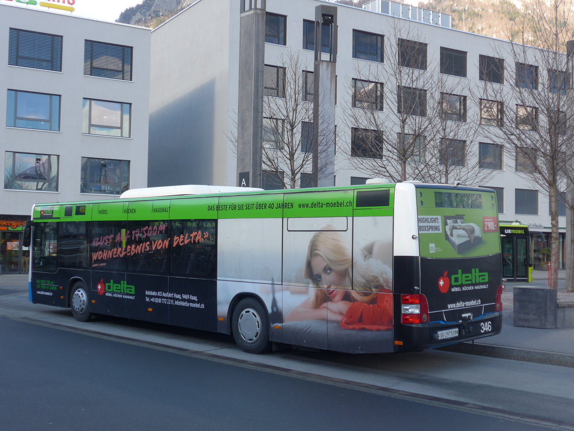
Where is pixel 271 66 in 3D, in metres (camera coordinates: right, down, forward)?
(-0.86, -8.42, 34.92)

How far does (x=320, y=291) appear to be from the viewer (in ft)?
28.9

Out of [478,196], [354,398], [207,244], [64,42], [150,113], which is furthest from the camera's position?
[150,113]

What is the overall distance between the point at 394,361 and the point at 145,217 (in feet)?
17.9

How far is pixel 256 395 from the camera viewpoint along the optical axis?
7021 millimetres

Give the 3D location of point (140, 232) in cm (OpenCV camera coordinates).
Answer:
(-286, 34, 1197)

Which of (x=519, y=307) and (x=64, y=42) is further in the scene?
(x=64, y=42)

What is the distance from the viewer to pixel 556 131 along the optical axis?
13618 mm

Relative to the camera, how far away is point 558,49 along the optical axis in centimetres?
1433

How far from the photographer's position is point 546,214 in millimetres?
45939

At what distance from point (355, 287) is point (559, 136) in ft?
26.2

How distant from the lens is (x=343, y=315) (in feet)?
27.8

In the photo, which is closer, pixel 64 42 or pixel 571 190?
pixel 571 190

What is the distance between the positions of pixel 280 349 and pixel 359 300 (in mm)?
2545

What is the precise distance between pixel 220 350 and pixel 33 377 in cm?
324

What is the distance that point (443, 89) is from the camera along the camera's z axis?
21.4 meters

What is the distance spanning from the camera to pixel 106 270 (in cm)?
1273

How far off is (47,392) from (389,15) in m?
35.8

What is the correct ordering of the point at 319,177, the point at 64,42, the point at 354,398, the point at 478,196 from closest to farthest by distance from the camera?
1. the point at 354,398
2. the point at 478,196
3. the point at 319,177
4. the point at 64,42

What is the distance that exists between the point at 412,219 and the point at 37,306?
12552 mm

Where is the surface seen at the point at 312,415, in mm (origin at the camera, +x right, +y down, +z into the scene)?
(258, 2011, 6191)

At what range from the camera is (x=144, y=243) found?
39.0 feet

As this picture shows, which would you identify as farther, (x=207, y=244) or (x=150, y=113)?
(x=150, y=113)
